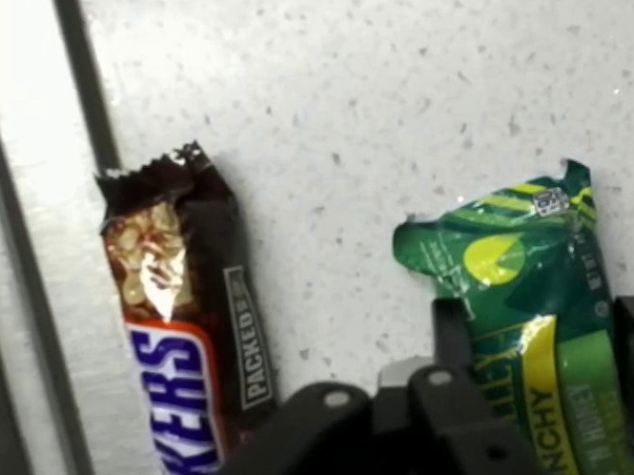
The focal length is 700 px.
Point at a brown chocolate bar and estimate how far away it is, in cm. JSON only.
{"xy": [173, 231], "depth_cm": 16.8}
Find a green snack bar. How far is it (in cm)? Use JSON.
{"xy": [507, 250], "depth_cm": 16.5}
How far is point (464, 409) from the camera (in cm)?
11.4
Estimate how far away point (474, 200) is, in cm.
18.6
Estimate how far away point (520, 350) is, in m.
0.163
